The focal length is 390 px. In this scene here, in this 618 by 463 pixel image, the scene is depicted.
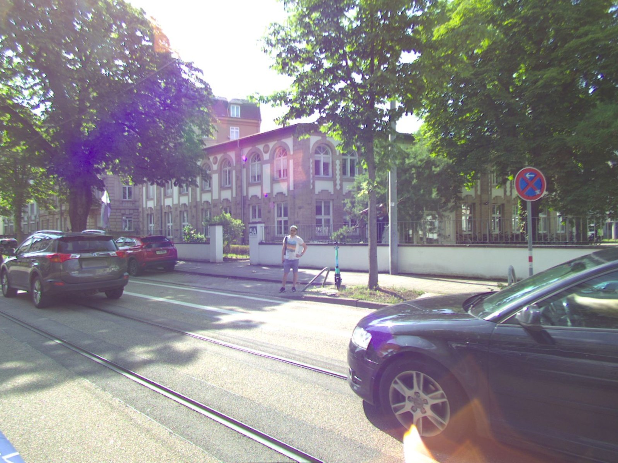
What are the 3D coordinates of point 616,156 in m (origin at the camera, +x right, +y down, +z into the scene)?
(12.62, -2.99, 16.69)

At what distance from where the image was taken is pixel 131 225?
44332mm

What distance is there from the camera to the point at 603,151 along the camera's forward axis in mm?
16329

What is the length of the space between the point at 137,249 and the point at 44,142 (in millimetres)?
10688

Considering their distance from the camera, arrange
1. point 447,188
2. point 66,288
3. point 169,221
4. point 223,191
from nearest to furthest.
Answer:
point 66,288
point 447,188
point 223,191
point 169,221

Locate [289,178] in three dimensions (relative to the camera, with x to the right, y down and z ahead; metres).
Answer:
(-1.24, -3.26, 24.31)

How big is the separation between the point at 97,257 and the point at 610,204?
21089mm

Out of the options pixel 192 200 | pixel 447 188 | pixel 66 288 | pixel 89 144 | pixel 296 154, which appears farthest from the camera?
pixel 192 200

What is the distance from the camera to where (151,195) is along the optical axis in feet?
116

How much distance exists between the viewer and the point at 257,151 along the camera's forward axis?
26194mm

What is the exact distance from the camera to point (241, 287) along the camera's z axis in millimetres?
11774

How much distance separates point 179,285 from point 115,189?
119ft

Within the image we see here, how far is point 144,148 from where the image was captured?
21516 mm

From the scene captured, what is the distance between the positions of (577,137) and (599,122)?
84cm

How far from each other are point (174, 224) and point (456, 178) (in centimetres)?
2320

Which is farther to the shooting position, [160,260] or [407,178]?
[407,178]

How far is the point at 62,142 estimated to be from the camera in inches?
730

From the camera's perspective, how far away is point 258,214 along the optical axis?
87.1 feet

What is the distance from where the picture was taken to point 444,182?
18.5m

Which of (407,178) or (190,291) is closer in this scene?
(190,291)

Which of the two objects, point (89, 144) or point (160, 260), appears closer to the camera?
point (160, 260)

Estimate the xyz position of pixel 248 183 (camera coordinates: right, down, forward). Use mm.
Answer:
(-4238, -3286, 26900)

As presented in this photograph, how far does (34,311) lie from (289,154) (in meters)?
18.3
